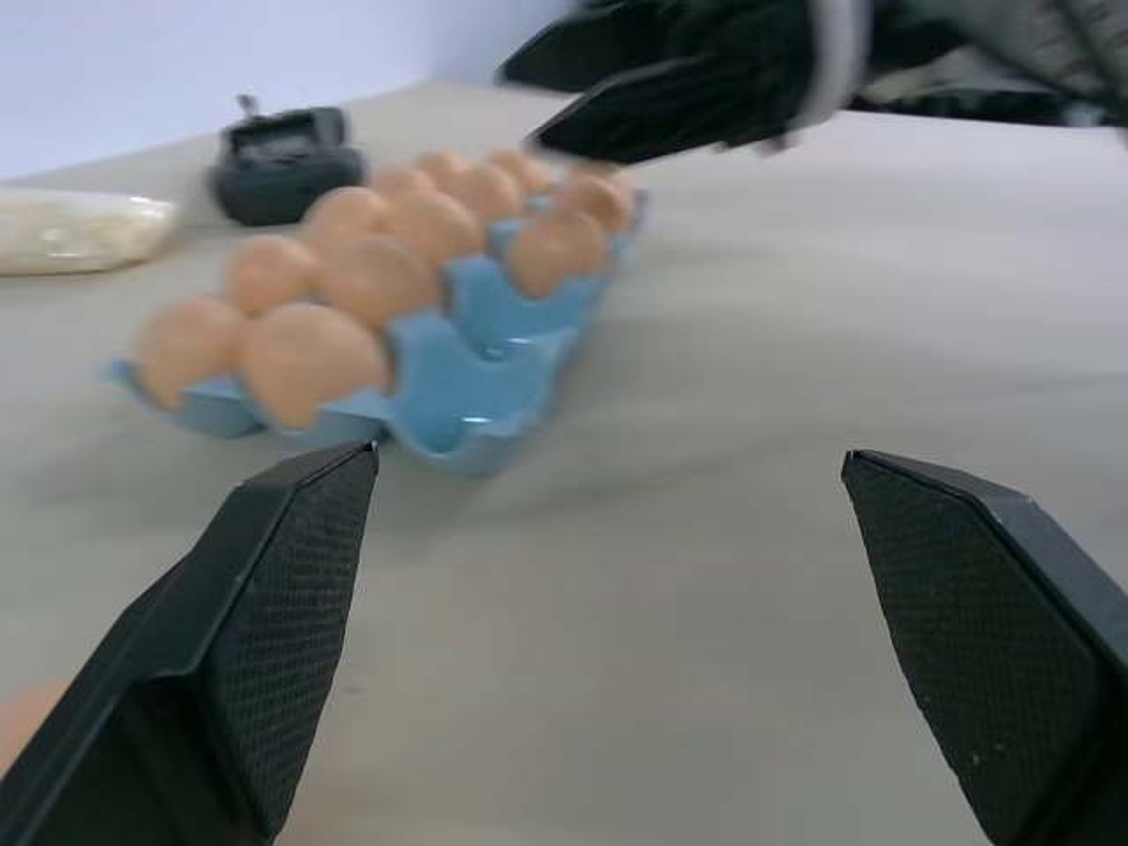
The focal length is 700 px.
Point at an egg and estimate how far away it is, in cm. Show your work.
Pixel: (189, 342)
Edges: (139, 380), (239, 310)
Apparent size = sqrt((239 - 139)**2 + (380 - 310)**2) = 122 px
Real size ~ 3.8 cm
Depth = focal length * real size / apparent size = 700 * 3.8 / 122 = 21.8 cm
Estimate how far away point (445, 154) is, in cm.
35.1
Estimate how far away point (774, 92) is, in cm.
20.9
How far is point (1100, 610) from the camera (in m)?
0.060
